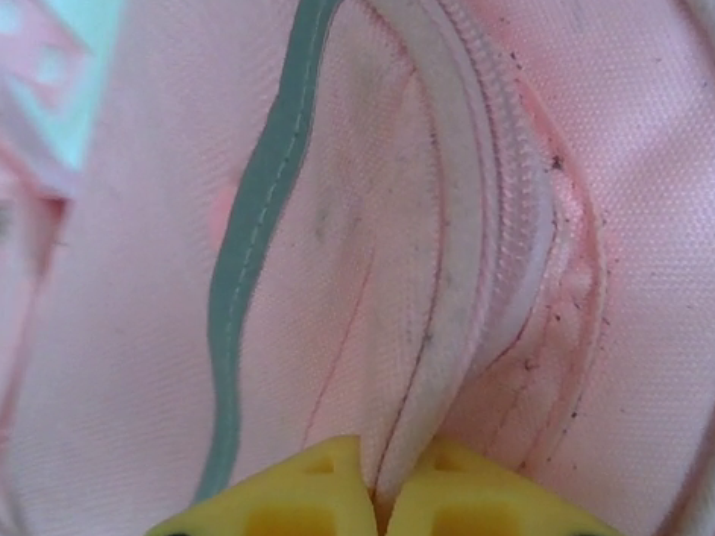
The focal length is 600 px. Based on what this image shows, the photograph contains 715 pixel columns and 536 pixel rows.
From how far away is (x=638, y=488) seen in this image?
0.298 ft

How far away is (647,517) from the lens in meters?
0.091

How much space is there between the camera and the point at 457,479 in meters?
0.077

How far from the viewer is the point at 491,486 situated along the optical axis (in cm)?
7.6

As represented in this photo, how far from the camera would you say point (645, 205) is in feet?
0.289

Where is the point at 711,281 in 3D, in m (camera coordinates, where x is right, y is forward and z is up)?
(0.052, 0.087, -0.002)

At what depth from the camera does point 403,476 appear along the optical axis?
78 mm

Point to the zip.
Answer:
(475, 110)

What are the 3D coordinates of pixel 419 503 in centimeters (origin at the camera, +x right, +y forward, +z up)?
(0.7, 7.2, -2.8)

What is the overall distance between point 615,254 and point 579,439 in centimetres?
2.9

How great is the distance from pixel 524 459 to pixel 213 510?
5.1 cm

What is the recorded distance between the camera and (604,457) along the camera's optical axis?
9.2cm

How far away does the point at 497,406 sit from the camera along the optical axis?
3.79 inches

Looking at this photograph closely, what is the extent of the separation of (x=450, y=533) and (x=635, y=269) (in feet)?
0.155
